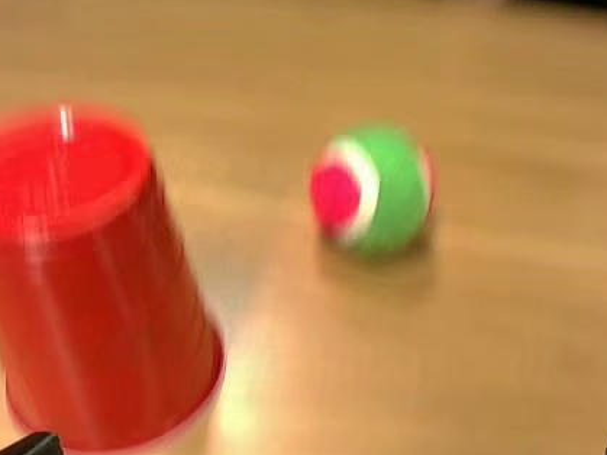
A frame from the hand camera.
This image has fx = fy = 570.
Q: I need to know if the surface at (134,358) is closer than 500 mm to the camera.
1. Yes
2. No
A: 1
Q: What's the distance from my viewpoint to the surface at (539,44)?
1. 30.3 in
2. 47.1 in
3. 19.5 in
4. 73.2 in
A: 3
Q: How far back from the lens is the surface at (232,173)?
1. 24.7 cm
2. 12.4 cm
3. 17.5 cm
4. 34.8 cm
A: 4
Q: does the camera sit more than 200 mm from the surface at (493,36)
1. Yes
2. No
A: 1
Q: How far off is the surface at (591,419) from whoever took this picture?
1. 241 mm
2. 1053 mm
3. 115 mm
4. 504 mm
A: 1
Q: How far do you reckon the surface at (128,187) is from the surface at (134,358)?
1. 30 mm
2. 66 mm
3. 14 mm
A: 2
